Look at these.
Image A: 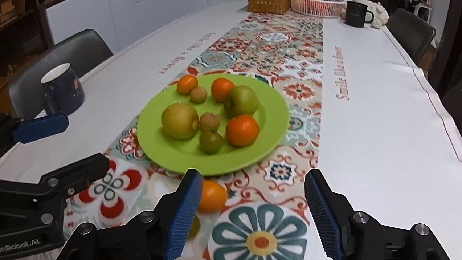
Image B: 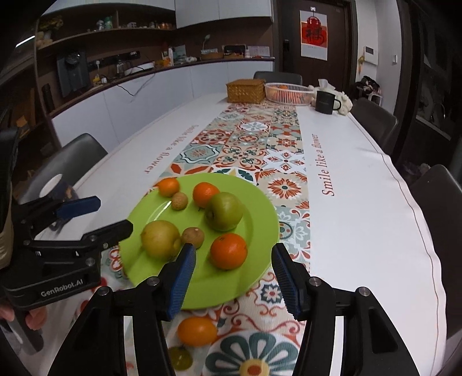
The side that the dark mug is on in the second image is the right.
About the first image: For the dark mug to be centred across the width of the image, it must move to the right.
